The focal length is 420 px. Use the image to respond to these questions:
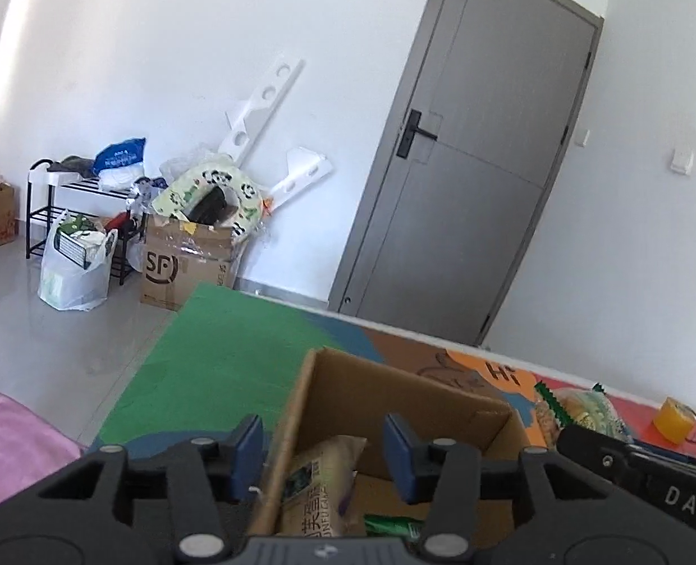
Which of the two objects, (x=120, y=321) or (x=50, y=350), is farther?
(x=120, y=321)

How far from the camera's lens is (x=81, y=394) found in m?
1.12

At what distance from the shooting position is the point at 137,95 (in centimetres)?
162.2

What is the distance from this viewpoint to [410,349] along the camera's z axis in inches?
20.95

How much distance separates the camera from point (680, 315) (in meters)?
0.94

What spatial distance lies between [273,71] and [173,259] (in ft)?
2.96

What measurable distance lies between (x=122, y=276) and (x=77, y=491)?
1.94m

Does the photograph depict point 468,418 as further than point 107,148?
No

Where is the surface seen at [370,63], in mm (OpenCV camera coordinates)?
(108, -956, 1639)

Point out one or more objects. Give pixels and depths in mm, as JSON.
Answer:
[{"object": "cluttered SF box", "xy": [186, 274], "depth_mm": 1624}, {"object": "green wrapper", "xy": [388, 524], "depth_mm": 216}, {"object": "open cardboard box", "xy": [402, 392], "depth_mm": 269}, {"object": "long beige cake packet", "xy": [315, 490], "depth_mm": 221}]

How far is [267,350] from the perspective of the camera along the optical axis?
16.82 inches

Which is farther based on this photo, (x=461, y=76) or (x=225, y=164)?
(x=461, y=76)

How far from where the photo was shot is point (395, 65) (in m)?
1.65

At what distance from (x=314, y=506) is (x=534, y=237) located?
6.518 ft

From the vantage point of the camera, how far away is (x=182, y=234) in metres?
1.54

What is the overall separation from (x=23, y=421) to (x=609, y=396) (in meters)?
0.96

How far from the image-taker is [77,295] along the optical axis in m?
1.45

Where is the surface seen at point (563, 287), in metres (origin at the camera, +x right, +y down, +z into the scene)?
(0.904, 0.002, 1.589)
